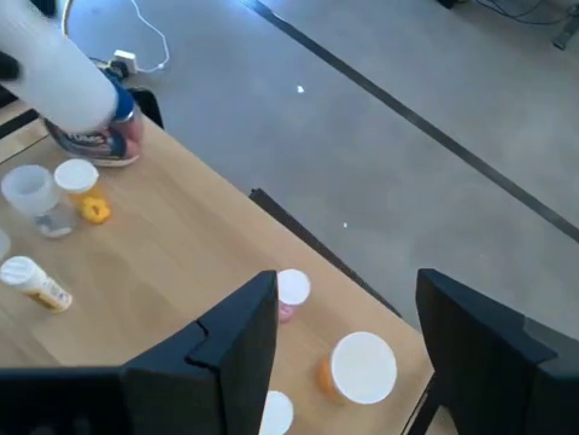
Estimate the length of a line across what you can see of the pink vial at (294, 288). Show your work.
Real size ~ 3.0 cm
Endpoints: (294, 270), (294, 312)
Size in pixels = 312 - 270 = 42 px
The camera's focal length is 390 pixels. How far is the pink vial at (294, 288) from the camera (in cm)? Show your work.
Depth = focal length * real size / size in pixels = 390 * 3.0 / 42 = 27.9 cm
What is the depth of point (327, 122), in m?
1.783
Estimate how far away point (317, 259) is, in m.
0.361
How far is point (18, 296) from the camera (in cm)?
29.3
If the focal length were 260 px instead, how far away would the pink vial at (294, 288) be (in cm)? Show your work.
Depth = focal length * real size / size in pixels = 260 * 3.0 / 42 = 18.6 cm
